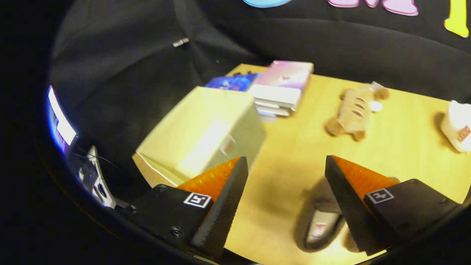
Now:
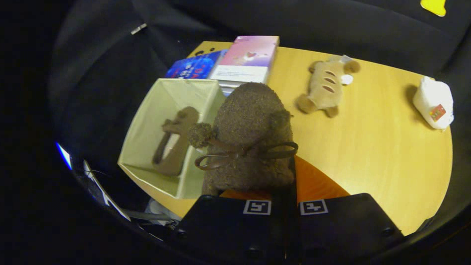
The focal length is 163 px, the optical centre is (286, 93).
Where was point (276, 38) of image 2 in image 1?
[310, 65]
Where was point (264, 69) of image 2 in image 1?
[298, 91]
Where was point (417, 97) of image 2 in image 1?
[444, 122]
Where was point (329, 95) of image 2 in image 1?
[357, 119]
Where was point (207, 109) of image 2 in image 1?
[237, 118]
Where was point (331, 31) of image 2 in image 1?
[362, 59]
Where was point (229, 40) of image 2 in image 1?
[265, 65]
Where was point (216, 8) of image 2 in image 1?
[256, 32]
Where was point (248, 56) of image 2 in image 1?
[283, 79]
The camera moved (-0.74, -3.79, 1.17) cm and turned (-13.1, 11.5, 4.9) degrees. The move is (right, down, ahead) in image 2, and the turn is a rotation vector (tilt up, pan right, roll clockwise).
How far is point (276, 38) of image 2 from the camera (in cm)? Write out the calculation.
Same point in image 1: (310, 65)
Lens distortion: too large to triangulate
Depth by eye ≈ 56.2 cm
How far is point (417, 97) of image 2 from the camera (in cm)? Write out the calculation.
Same point in image 1: (444, 122)
Lens distortion: too large to triangulate
Depth by eye ≈ 41.3 cm
